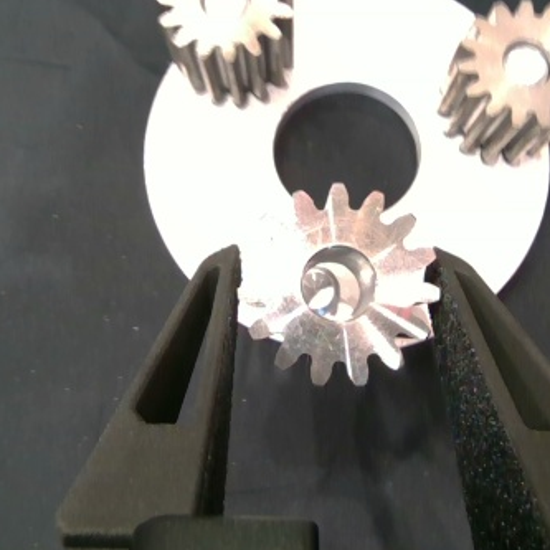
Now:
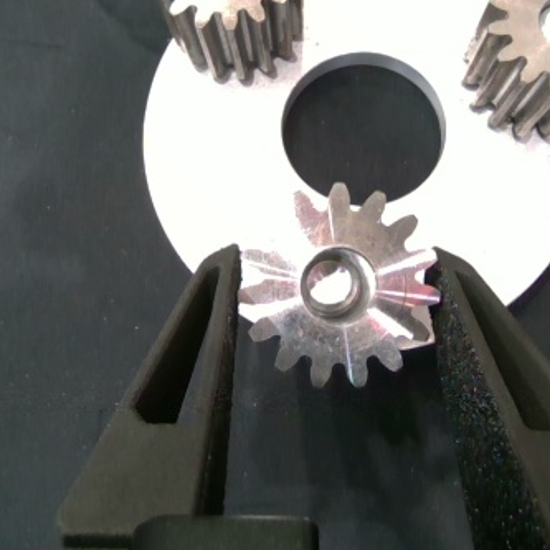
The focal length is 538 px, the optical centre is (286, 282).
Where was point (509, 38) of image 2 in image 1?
[476, 76]
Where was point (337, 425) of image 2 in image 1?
[319, 419]
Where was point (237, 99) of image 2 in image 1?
[232, 120]
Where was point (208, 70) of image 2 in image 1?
[207, 94]
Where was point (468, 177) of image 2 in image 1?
[440, 196]
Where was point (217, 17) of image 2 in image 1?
[217, 50]
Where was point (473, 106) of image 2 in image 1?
[446, 133]
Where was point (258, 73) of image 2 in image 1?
[252, 98]
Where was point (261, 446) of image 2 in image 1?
[249, 438]
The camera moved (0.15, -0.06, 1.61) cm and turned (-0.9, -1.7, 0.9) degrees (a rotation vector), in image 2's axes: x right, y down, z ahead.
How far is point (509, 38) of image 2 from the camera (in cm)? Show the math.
Same point in image 1: (476, 76)
Lens distortion: small
Without the rotation = (476, 76) rotated by (0.9, 1.7, -0.9) degrees = (492, 61)
Parallax in y = 61 - 38 = 23 px
Pixels from centre = 61 - 282 = -221 px
Depth = (focal length · move down - pixels from centre · move ahead) / parallax = (538 · (-0.06) - (-221) · 1.61) / 23 = (-32.28 - (-355.81)) / 23 = 323.53 / 23 = 14.1 cm
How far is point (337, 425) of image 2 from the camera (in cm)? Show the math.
Same point in image 1: (319, 419)
Lens distortion: small
Without the rotation = (319, 419) rotated by (0.9, 1.7, -0.9) degrees = (337, 410)
Parallax in y = 410 - 425 = -15 px
Pixels from centre = 410 - 282 = 128 px
Depth = (focal length · move down - pixels from centre · move ahead) / parallax = (538 · (-0.06) - 128 · 1.61) / (-15) = (-32.28 - 206.08) / (-15) = -238.36 / (-15) = 15.9 cm
